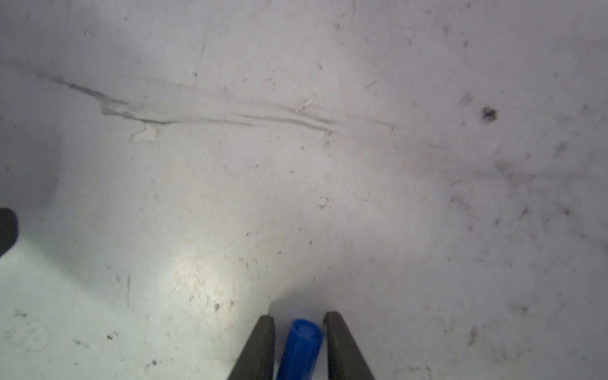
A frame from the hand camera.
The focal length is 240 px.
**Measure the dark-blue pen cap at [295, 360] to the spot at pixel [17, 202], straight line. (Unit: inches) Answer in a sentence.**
The dark-blue pen cap at [295, 360] and the spot at pixel [17, 202] sit about 5.0 in from each other.

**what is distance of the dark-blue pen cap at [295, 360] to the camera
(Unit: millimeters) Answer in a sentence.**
In camera coordinates, the dark-blue pen cap at [295, 360] has a depth of 90 mm.

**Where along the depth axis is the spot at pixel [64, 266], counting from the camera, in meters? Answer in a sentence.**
The z-distance from the camera to the spot at pixel [64, 266] is 0.095 m.

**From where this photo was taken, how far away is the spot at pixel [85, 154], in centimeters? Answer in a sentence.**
Looking through the camera, the spot at pixel [85, 154] is about 9.4 cm away.

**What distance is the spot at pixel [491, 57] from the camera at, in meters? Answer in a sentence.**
The spot at pixel [491, 57] appears at a camera distance of 0.095 m.

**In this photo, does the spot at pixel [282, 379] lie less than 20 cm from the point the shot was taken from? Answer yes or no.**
Yes

